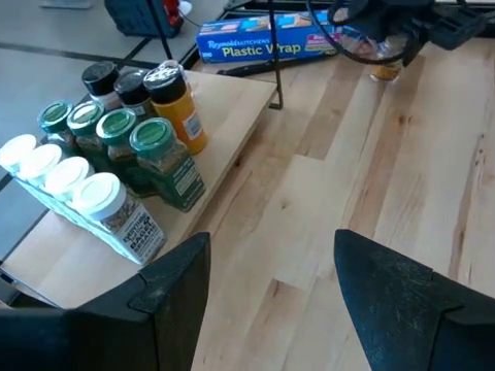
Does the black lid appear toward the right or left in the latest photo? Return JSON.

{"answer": "left"}

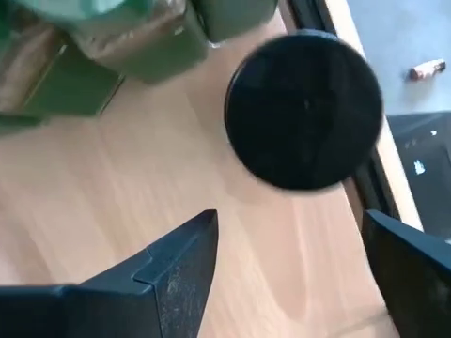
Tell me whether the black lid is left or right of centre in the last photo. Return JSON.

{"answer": "right"}

